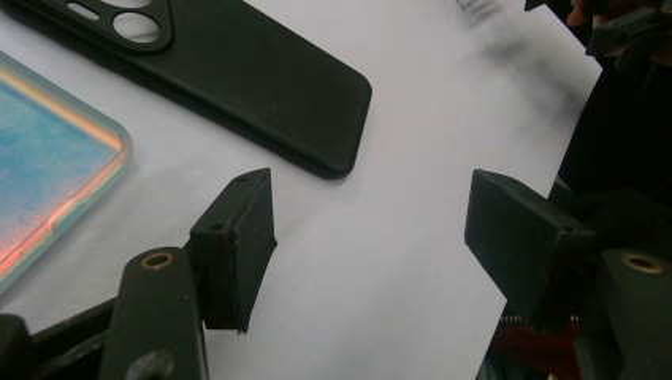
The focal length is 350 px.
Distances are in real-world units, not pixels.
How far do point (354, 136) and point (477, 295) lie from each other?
0.112 meters

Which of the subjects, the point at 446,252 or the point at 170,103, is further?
the point at 446,252

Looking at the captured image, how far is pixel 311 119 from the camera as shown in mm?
174

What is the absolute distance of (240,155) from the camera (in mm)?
157

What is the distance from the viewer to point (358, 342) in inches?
5.82

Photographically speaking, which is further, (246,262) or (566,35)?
(566,35)

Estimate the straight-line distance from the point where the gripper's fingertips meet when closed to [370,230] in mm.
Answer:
67

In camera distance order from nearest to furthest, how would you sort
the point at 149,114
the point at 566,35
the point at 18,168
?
the point at 18,168, the point at 149,114, the point at 566,35

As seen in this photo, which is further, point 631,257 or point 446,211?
point 446,211

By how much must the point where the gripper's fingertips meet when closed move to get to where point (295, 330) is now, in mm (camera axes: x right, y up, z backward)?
(-26, -54, -26)

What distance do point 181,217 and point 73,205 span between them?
0.035m

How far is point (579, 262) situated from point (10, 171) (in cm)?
16.5

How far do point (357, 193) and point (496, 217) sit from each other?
9.8cm

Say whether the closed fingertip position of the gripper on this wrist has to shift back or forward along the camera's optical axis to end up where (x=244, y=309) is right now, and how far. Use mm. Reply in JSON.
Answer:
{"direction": "back", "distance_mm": 35}

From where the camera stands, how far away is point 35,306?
0.339ft

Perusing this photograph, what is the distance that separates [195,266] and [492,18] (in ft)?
1.347

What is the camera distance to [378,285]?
164 millimetres

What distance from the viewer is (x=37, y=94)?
0.125 meters

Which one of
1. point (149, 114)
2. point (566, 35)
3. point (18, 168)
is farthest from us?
point (566, 35)

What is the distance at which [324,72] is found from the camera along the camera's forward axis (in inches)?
7.59

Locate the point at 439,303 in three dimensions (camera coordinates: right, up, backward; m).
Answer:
(0.054, -0.059, -0.178)

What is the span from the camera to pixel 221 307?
7.3cm

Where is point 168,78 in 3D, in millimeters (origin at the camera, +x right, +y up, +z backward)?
(-72, 48, -146)

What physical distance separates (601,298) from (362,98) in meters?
0.159

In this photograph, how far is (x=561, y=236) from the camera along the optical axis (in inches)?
2.66

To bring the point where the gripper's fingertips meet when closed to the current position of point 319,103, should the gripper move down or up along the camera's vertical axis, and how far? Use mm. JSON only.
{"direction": "up", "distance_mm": 48}

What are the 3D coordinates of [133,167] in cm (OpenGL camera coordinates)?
(-7.9, 0.9, -13.4)
